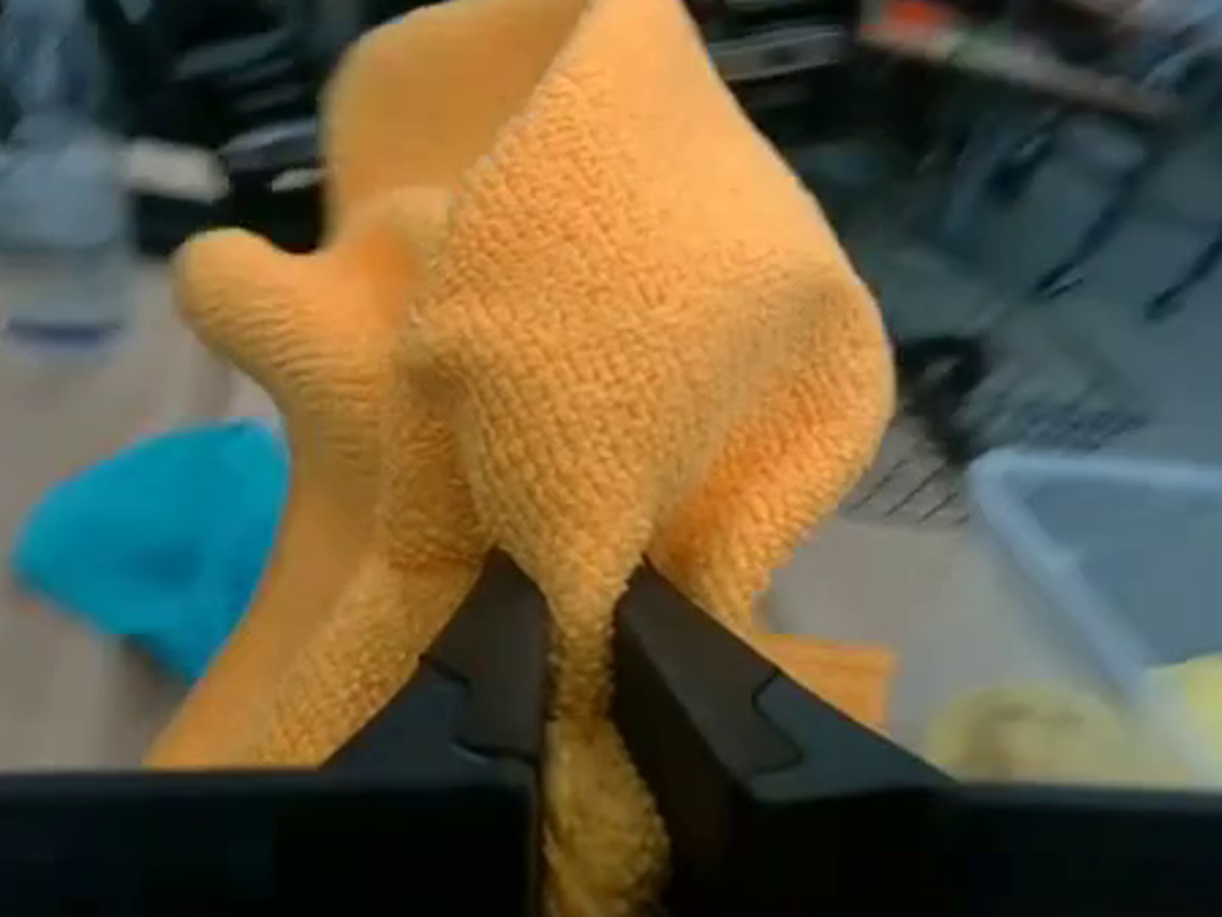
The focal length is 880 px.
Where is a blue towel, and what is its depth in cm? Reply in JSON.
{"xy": [148, 534], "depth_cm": 40.8}
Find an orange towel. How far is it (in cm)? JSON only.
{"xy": [564, 355], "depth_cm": 9.5}
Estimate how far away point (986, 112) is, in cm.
346.6
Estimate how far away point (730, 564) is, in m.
0.098
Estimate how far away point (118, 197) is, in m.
0.495
